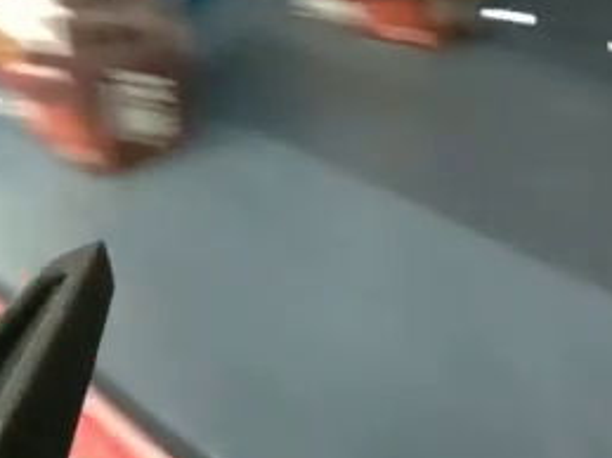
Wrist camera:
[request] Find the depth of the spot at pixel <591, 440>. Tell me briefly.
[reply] Seen from the camera, the spot at pixel <591, 440> lies at a depth of 18.7 cm.
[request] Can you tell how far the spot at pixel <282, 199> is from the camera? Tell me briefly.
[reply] The camera sees the spot at pixel <282, 199> at a depth of 28.2 cm.
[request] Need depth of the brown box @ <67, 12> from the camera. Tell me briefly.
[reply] The camera sees the brown box @ <67, 12> at a depth of 26.8 cm.
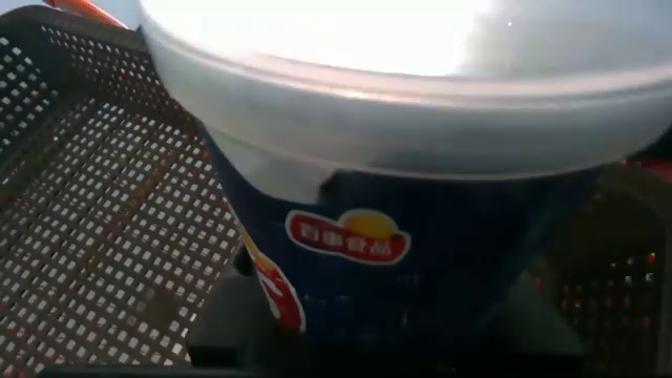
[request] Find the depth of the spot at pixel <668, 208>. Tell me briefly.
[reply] Seen from the camera, the spot at pixel <668, 208> lies at a depth of 16.6 cm.
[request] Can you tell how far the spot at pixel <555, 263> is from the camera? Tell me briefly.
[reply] The camera sees the spot at pixel <555, 263> at a depth of 22.1 cm.
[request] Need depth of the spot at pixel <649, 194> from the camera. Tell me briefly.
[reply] The camera sees the spot at pixel <649, 194> at a depth of 16.9 cm.
